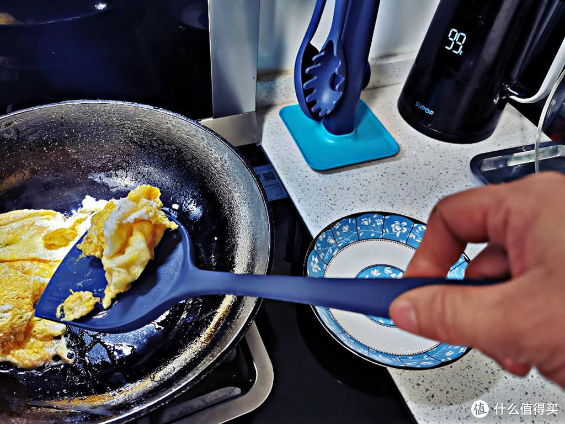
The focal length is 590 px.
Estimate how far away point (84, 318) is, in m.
0.47
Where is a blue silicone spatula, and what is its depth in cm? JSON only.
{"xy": [197, 281], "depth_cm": 45.9}
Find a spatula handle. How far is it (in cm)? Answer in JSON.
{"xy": [320, 289], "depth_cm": 37.1}
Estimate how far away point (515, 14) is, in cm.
55.5
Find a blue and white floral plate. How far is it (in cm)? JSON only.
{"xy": [376, 260], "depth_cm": 56.6}
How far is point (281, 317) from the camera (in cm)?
52.6
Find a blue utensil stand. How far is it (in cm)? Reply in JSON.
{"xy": [339, 145], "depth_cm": 66.1}
